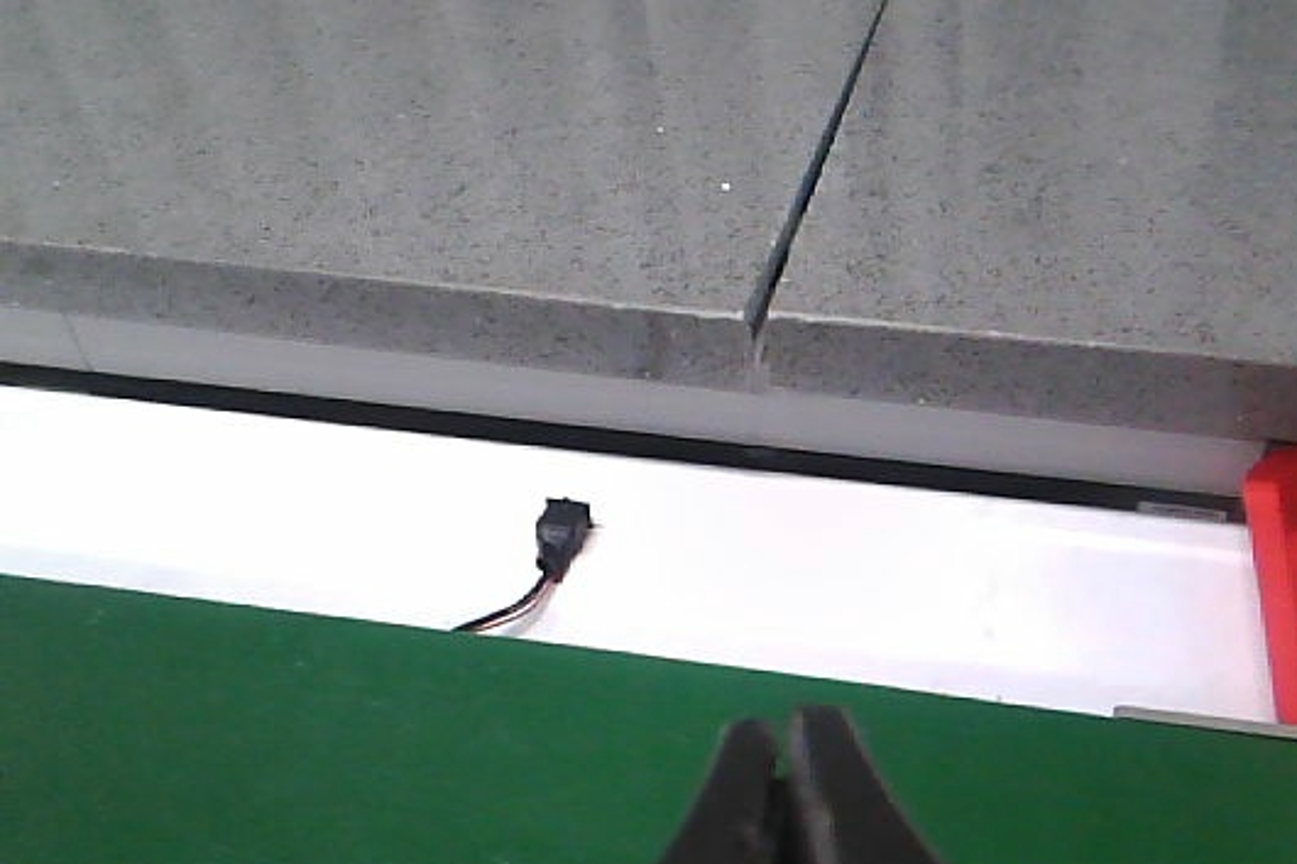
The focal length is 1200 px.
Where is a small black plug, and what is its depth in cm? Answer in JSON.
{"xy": [564, 527], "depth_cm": 53.1}
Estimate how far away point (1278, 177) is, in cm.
58.3
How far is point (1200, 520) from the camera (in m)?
0.542
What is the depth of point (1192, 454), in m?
0.525
